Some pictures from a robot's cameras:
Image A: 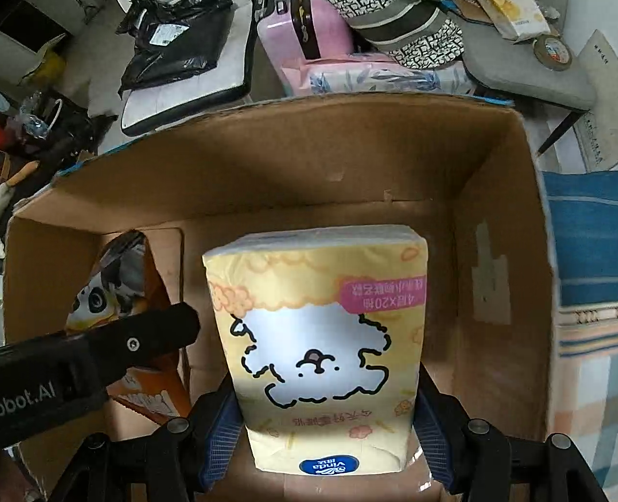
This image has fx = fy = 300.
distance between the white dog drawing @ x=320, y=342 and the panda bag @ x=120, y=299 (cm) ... 9.5
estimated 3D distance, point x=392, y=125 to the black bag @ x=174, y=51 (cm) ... 84.5
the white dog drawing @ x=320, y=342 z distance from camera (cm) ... 8.3
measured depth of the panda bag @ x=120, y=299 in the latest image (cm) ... 11.5
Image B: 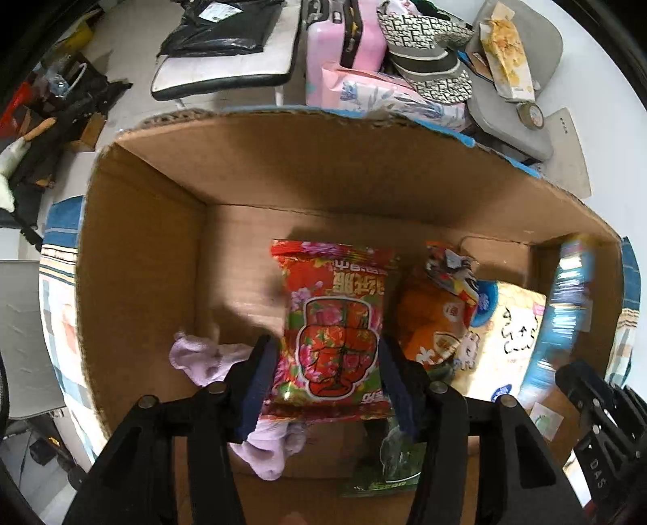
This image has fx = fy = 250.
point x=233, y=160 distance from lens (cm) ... 9.0
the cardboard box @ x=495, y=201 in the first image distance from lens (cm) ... 11.3
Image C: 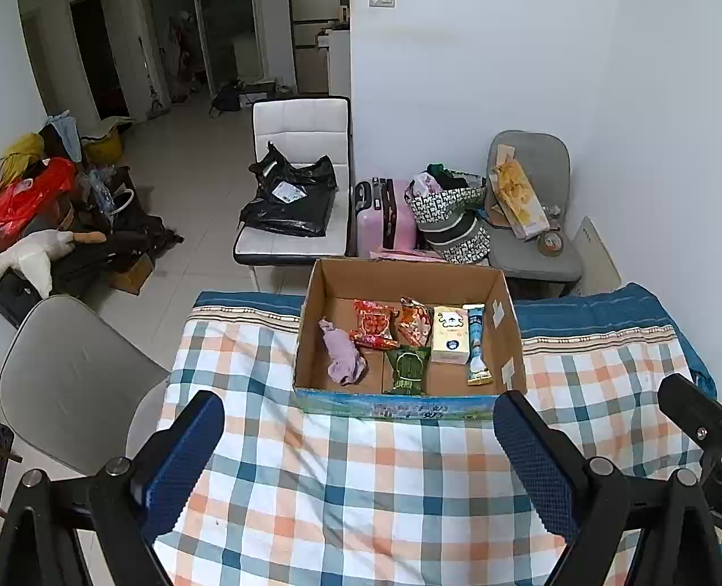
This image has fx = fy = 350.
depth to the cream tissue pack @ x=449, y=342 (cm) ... 56.1
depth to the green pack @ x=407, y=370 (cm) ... 52.9
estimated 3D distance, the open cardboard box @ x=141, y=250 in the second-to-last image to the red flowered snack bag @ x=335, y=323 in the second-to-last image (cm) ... 10.8
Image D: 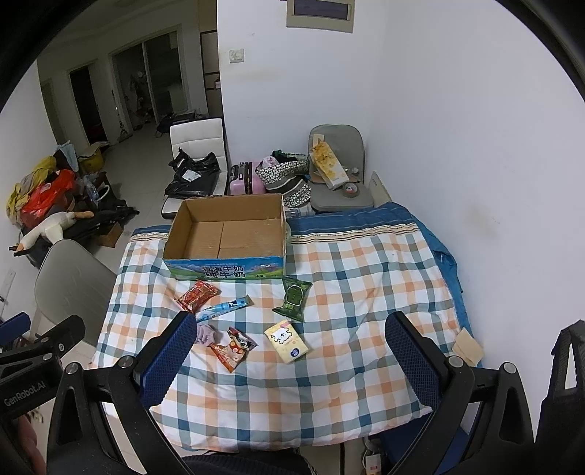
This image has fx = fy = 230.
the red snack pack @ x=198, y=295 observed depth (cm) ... 56.2
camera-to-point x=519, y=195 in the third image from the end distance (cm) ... 8.9
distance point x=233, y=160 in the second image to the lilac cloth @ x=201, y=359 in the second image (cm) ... 10.3
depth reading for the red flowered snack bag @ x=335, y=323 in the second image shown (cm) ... 13.4
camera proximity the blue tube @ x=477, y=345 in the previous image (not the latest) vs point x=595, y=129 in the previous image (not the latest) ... blue tube @ x=477, y=345 in the previous image (not the latest)
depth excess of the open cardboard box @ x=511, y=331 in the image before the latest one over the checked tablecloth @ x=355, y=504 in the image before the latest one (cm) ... 9.7
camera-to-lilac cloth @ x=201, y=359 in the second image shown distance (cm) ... 12.0
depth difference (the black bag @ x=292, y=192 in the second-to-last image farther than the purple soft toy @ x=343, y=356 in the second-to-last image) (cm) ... 74.7
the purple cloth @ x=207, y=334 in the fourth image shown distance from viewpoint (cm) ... 48.9
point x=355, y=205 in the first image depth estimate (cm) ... 19.6
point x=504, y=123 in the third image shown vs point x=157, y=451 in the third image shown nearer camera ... point x=157, y=451 in the third image shown
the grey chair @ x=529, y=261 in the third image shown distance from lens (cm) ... 118.3
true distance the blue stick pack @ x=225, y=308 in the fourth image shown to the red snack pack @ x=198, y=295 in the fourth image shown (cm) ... 8.6
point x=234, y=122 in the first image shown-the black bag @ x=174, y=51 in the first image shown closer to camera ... point x=234, y=122 in the first image shown
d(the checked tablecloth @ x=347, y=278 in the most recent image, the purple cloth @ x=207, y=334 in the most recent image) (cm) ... 40.9
